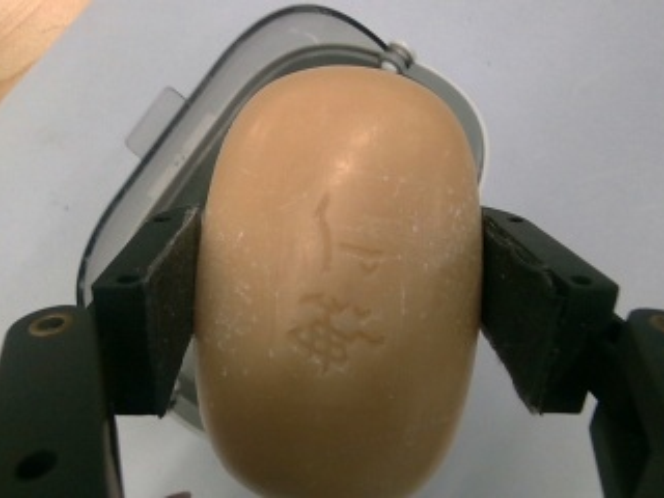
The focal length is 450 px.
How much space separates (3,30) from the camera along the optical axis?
0.212 m

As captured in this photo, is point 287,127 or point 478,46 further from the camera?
point 478,46

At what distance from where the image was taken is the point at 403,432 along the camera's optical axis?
8.4 centimetres

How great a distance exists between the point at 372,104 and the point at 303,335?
0.047 meters

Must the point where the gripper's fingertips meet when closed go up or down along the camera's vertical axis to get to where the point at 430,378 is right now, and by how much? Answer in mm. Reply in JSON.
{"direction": "down", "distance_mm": 29}

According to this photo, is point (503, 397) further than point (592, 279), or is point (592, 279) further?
point (503, 397)

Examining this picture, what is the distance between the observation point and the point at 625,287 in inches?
7.07

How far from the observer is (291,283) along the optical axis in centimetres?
8.0

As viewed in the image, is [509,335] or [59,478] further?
[509,335]

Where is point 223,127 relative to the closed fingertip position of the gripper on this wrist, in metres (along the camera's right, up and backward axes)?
(-0.035, 0.036, -0.041)

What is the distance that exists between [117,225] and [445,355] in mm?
84

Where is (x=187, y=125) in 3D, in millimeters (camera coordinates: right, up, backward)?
(-44, 37, -133)

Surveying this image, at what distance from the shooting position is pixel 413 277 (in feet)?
0.274

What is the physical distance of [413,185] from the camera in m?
0.087

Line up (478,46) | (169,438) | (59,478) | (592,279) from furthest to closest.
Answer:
(478,46), (169,438), (592,279), (59,478)

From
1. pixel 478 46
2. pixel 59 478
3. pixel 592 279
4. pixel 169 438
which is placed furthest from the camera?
pixel 478 46

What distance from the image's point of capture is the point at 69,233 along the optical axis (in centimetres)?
17.9

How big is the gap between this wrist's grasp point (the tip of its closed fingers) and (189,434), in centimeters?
11.2

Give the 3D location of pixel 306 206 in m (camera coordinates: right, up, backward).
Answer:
(-0.005, 0.008, -0.083)

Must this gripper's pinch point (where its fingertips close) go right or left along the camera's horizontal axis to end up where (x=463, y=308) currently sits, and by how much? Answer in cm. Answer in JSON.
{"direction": "right", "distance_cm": 2.8}

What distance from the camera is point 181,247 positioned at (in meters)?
0.087

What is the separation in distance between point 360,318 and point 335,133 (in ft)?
0.116

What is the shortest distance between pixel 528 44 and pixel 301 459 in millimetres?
187

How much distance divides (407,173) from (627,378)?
48 mm

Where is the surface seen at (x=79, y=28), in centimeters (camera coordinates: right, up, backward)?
(-11.2, 9.8, -19.2)

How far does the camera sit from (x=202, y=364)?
8.9 cm

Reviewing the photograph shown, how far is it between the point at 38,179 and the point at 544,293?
194 millimetres
